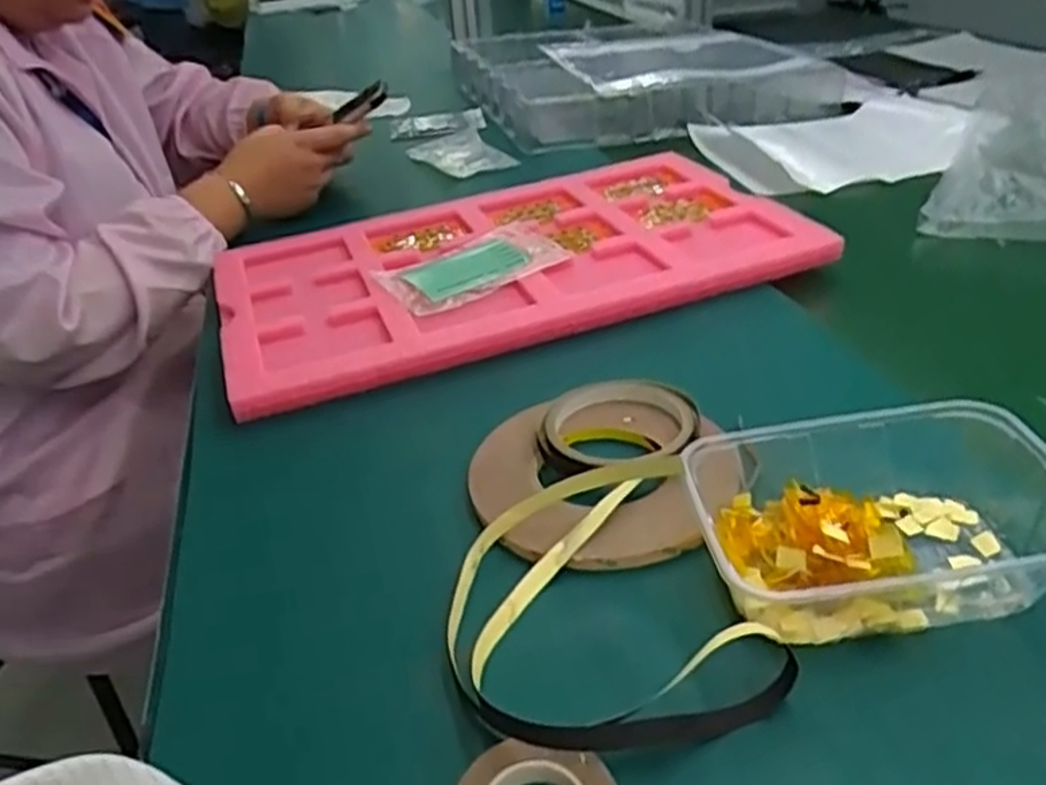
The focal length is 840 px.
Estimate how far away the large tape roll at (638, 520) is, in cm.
48.0
